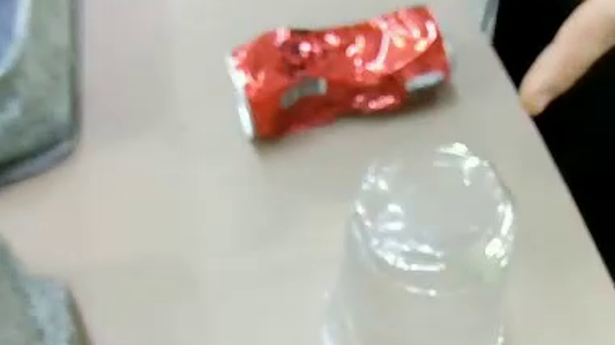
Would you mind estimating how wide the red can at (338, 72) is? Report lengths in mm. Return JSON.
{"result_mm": 52}
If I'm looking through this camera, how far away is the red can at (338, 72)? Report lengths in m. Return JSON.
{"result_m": 0.319}
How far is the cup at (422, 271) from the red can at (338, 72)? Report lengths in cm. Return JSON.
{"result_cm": 16.9}
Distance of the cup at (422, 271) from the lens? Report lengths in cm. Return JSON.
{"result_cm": 18.6}
